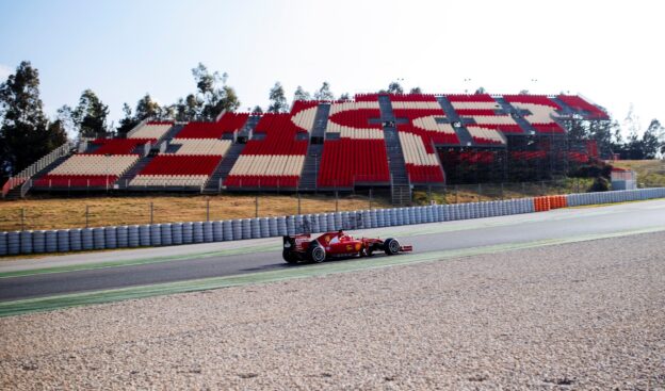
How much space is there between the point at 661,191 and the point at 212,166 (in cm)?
3984

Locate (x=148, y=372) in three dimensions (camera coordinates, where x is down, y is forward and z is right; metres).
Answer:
(2.37, 7.15, -2.47)

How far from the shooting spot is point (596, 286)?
11.6m

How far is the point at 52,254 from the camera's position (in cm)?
2236

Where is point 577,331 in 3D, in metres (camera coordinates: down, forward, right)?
(2.13, 8.32, 3.82)

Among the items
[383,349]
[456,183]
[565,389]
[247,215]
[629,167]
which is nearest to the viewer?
[565,389]

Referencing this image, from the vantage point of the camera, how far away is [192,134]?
184 feet

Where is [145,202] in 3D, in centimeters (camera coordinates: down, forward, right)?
(52, 3722, -1306)

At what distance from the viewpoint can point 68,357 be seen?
7902 mm

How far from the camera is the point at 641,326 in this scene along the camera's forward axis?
8.52 metres

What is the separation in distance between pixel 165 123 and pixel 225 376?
2291 inches

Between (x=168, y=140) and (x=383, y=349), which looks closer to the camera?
(x=383, y=349)

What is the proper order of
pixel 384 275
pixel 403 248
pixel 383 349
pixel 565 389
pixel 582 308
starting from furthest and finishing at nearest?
pixel 403 248, pixel 384 275, pixel 582 308, pixel 383 349, pixel 565 389

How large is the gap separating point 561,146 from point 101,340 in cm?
5603

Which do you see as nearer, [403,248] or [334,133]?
[403,248]

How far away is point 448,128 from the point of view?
57156 millimetres

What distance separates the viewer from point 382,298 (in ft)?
36.3

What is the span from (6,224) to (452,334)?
95.7 ft

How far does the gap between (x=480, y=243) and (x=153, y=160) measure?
3544 cm

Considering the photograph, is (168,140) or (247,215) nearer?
(247,215)

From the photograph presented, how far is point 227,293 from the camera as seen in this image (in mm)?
12234

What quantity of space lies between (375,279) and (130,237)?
14.4 meters

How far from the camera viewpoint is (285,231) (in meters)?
27.0
